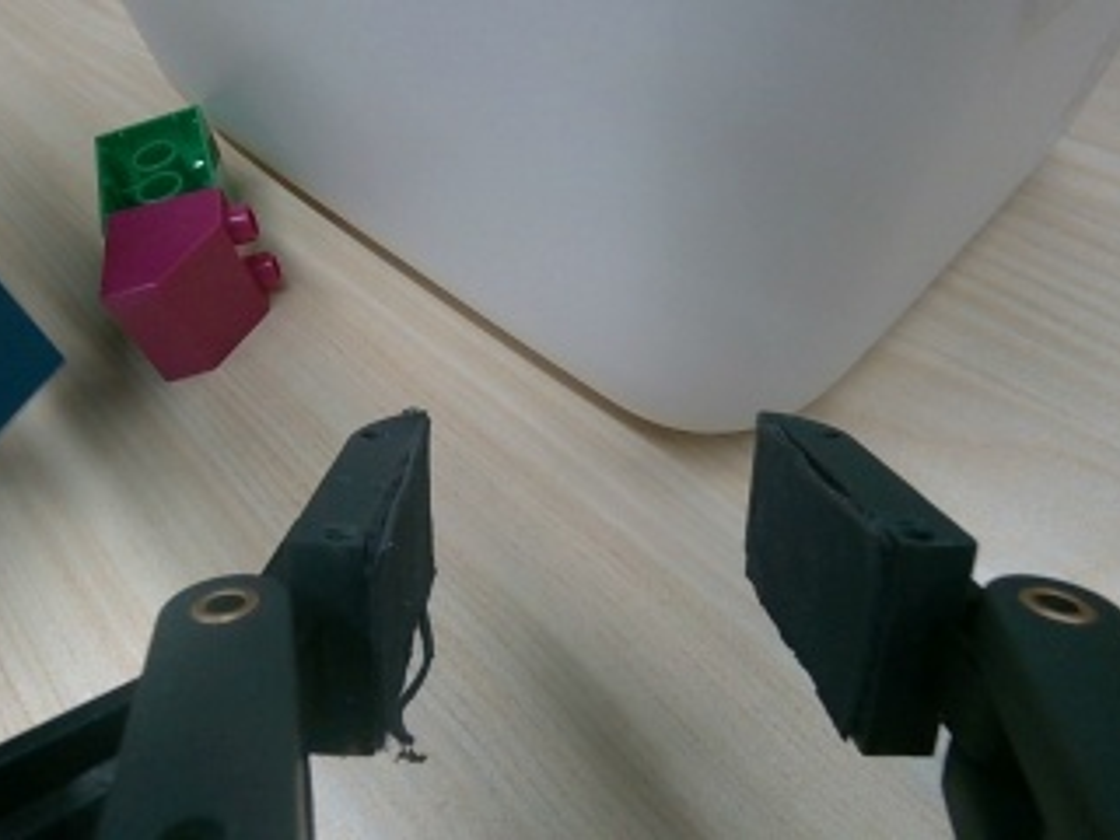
In camera coordinates, the green brick at (159, 152) has a depth of 22.2 centimeters.
From the viewpoint of this photo, the magenta block at (187, 288) is 18.0 centimeters away.
The estimated width of the magenta block at (187, 288) is 4.1 centimeters.
